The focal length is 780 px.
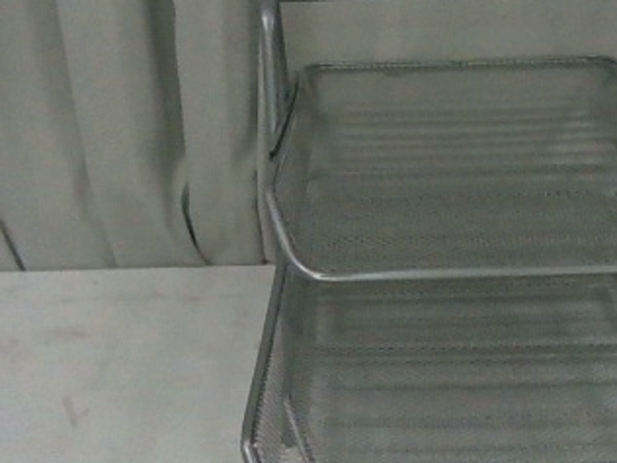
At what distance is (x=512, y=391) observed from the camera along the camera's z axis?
1.805ft

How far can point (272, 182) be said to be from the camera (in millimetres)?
415

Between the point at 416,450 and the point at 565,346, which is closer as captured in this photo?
the point at 416,450

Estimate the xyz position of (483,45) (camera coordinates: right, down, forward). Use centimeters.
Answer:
(14.7, -15.3, 66.6)

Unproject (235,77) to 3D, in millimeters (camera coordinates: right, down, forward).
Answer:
(-58, -123, 652)

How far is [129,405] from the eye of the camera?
0.565m

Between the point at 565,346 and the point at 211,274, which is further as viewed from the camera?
the point at 211,274

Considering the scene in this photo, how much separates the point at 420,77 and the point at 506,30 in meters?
0.079

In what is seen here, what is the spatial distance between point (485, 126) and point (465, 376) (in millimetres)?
239

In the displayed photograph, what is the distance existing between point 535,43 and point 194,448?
42.8cm

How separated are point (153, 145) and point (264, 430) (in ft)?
1.320

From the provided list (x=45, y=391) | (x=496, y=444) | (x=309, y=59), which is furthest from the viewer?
(x=309, y=59)

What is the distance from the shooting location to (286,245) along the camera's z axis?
0.394 meters

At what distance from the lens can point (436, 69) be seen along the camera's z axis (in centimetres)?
67.4

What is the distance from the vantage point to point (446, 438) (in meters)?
0.508

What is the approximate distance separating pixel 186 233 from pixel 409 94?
0.237 m

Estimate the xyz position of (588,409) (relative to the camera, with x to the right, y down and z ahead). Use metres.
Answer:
(0.197, 0.124, 0.526)

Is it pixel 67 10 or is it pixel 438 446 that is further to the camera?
pixel 67 10

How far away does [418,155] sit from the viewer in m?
0.713

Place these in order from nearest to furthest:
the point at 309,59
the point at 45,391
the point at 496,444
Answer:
the point at 496,444 → the point at 45,391 → the point at 309,59

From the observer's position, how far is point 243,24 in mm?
637

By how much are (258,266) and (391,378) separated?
0.218 meters

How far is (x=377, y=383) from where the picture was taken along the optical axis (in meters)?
0.574
